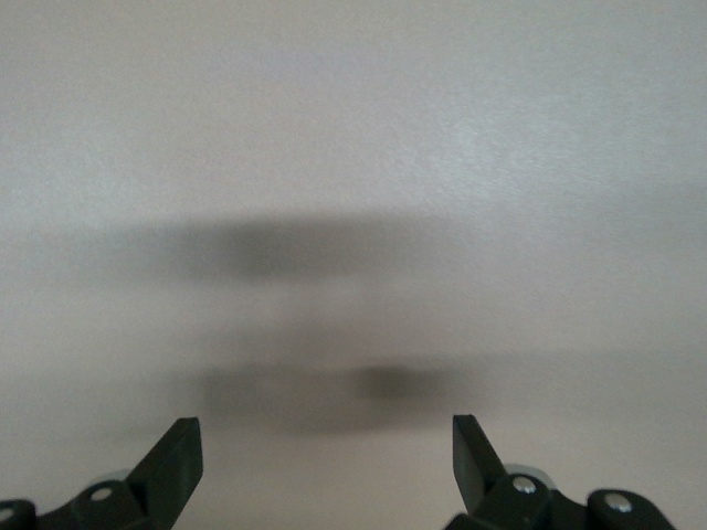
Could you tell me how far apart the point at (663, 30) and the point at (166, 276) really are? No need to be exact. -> 24 centimeters.
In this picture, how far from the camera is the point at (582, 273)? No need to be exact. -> 19 centimeters.
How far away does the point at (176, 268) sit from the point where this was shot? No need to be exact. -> 21 centimeters.
